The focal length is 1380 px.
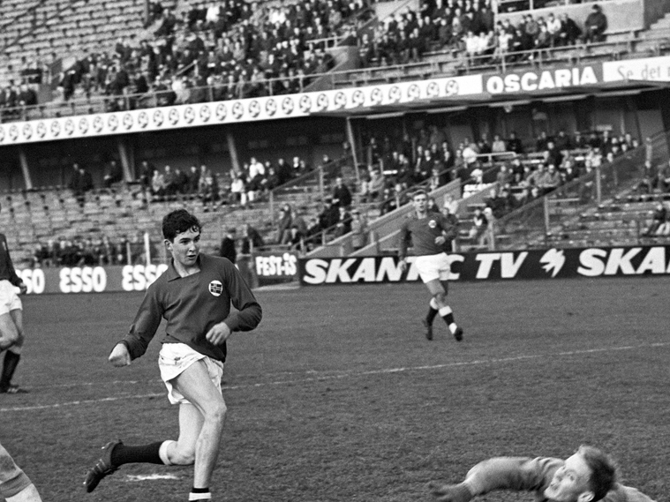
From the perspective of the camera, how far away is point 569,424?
10.8 m

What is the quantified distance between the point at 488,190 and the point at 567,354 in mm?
20857

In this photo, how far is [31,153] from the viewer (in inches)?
2155

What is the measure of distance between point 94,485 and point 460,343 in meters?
10.4

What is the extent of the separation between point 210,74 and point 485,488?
40811 millimetres

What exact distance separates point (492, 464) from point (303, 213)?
35.7 metres

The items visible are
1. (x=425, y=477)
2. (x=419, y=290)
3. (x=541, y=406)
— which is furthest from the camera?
(x=419, y=290)

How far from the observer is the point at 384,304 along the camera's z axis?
27.8 meters

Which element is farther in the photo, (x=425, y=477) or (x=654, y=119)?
(x=654, y=119)

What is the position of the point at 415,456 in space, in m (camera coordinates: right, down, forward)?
(0.57, 1.46, 9.76)

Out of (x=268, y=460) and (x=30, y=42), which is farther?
(x=30, y=42)

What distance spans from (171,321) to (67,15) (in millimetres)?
50604

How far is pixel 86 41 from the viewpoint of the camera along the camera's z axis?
54.6m

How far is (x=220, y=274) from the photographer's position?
8.35m

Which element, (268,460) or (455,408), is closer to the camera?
(268,460)

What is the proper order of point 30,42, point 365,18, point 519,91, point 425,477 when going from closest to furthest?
1. point 425,477
2. point 519,91
3. point 365,18
4. point 30,42

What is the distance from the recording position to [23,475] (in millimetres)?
7253

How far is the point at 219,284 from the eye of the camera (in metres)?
8.29

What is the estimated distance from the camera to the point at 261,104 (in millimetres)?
43708

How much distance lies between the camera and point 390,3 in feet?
149

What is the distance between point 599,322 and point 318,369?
626 centimetres

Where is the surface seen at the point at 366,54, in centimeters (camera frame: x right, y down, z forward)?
(100, -618, 4319)

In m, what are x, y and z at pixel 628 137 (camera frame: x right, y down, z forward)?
(7.96, -3.09, 37.04)
